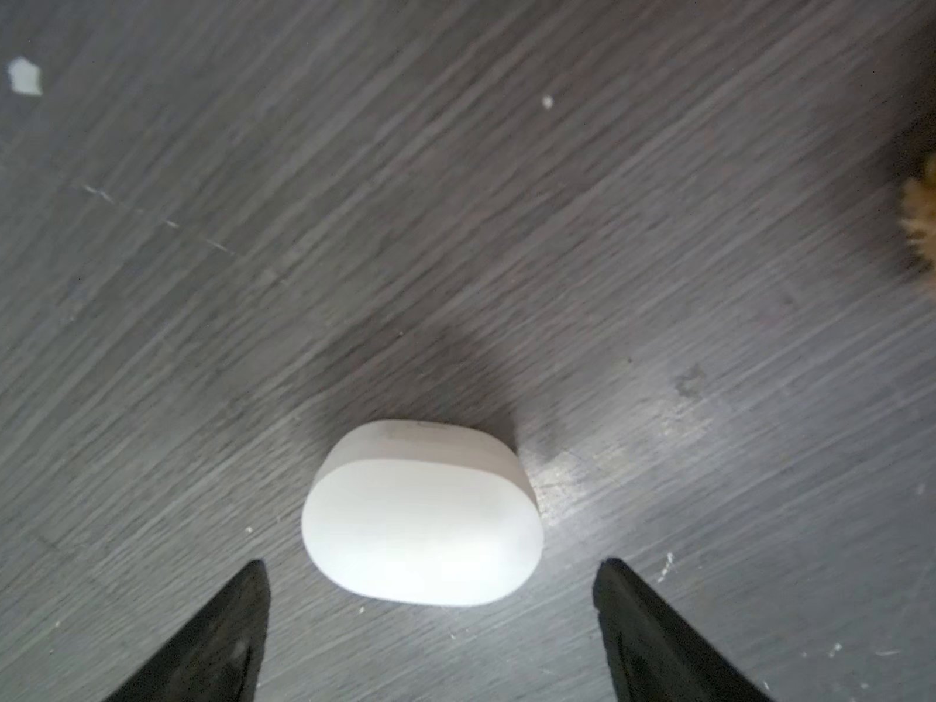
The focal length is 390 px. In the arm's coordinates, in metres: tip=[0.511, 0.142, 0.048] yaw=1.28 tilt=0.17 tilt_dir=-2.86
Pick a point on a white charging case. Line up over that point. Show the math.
White charging case: at (420, 515)
Going straight down, the gripper lands at: (433, 560)
Error right in the picture ≈ -0.003 m
Error up in the picture ≈ 0.013 m
Picture right, in the arm's axes = (cos(yaw), sin(yaw)) = (cos(1.28), sin(1.28)) = (0.287, 0.958)
Picture up, in the arm's axes = (-sin(yaw), cos(yaw)) = (-0.958, 0.287)
Move = error right × picture right + error up × picture up = -0.003 × (0.287, 0.958) + 0.013 × (-0.958, 0.287) = (-0.013, 0.001) m
New position = tip + move = (0.511, 0.142) + (-0.013, 0.001) = (0.498, 0.143) m
Distance to move = √((-0.013)² + 0.001²) = 0.013 m
Lined up before the move (within 0.02 m)? 0.013 < 0.02, so yes
